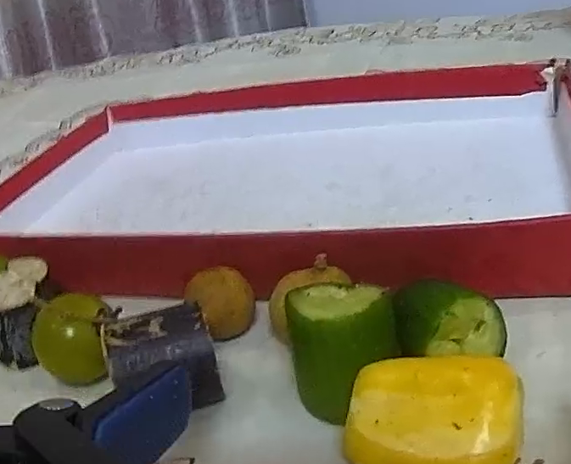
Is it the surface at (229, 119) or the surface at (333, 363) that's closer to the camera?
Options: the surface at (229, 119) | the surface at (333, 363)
the surface at (333, 363)

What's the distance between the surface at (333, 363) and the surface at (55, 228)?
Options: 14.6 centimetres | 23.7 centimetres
23.7 centimetres

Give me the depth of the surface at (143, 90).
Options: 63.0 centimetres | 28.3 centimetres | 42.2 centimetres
63.0 centimetres

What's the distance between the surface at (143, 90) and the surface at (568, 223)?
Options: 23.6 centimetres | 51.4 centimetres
51.4 centimetres

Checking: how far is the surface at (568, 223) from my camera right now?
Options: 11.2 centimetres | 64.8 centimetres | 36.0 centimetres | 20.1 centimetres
20.1 centimetres

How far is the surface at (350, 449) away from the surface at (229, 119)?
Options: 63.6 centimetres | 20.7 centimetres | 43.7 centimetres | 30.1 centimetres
30.1 centimetres

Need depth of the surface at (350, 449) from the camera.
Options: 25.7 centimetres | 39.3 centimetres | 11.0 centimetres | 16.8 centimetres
16.8 centimetres

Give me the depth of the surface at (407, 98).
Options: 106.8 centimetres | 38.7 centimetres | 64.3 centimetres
38.7 centimetres

